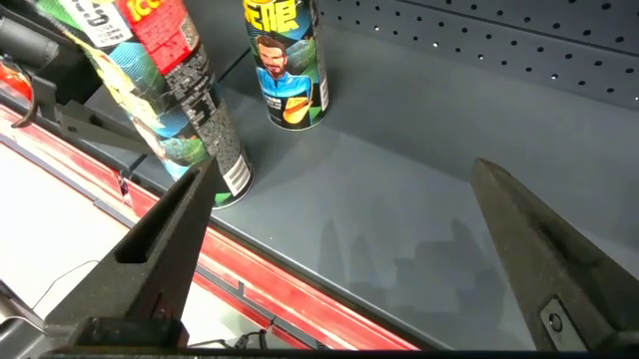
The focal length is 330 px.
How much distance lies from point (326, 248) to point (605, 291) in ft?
0.680

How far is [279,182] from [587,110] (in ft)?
1.024

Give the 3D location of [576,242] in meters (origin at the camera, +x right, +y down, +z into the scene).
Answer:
(0.063, 0.015, 0.081)

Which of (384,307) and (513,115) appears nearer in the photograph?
(384,307)

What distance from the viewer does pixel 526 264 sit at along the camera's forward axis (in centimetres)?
8.8

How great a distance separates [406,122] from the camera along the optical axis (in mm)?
330

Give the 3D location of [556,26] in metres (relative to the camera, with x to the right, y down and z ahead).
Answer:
(0.220, -0.144, 0.301)

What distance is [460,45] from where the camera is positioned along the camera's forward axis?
35.8 cm

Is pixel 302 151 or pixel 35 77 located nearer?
pixel 35 77

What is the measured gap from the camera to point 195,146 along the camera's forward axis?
218 mm

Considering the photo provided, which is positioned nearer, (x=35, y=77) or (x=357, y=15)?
(x=35, y=77)

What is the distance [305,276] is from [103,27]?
0.202 m

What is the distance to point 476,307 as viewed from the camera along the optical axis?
0.237m

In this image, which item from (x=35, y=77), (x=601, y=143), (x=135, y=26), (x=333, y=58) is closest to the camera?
(x=135, y=26)

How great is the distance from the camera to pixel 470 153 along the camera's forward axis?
306mm

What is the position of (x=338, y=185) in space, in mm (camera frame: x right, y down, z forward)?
(19, 4, 297)

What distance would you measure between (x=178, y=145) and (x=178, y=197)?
0.418ft

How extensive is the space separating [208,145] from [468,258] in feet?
0.696

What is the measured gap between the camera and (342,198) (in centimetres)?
29.0

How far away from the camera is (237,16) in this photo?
44.7cm

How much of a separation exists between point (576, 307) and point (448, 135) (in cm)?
26.8

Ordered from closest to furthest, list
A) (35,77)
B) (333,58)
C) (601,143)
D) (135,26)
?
(135,26) < (35,77) < (601,143) < (333,58)

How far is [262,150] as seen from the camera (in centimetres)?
32.5
